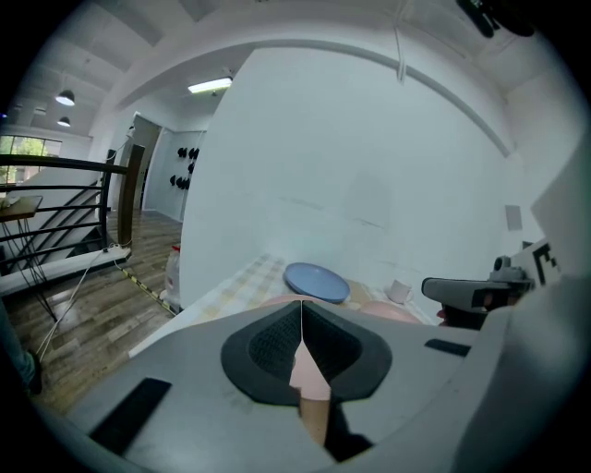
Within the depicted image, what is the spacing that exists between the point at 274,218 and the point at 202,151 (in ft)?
1.970

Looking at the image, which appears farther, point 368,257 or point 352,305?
point 368,257

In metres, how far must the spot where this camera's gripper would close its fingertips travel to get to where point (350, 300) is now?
0.421

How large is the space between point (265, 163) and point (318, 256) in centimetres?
50.6

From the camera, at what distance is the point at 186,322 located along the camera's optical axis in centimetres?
18.7

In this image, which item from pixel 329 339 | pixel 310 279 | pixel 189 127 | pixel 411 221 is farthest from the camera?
pixel 189 127

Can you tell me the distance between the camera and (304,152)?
1.934ft

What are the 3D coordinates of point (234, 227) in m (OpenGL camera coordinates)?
(-0.326, 0.033, -0.666)

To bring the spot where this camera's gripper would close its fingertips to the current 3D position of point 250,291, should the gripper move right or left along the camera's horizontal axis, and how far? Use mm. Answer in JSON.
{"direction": "left", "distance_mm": 138}

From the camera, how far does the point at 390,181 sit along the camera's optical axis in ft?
1.843

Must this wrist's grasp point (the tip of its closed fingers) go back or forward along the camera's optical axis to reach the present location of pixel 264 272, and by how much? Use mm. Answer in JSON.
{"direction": "forward", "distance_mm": 372}

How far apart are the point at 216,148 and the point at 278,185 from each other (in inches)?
17.09

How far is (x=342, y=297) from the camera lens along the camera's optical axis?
16.14 inches

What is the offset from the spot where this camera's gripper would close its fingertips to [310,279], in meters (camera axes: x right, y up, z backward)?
(0.039, -0.121, -0.407)

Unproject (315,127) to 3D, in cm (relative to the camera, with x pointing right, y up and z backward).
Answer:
(8.0, 51.5, -56.7)

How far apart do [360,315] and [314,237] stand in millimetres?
552

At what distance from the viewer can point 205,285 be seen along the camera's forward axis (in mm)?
729

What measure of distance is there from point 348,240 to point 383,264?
220 millimetres

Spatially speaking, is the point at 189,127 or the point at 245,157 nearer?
the point at 245,157

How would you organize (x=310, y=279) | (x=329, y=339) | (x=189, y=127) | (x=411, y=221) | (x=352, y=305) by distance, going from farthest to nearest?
(x=189, y=127)
(x=411, y=221)
(x=310, y=279)
(x=352, y=305)
(x=329, y=339)

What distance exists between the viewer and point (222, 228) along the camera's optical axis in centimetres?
67.4

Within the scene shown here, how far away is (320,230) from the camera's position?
0.623 metres

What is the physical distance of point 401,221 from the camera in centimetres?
57.7

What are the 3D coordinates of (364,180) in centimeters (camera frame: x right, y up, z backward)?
(30.0, 24.5, -57.6)

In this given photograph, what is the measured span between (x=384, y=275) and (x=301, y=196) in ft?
1.842

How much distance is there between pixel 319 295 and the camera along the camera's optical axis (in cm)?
42.7

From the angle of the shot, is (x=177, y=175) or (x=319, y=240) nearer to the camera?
(x=319, y=240)
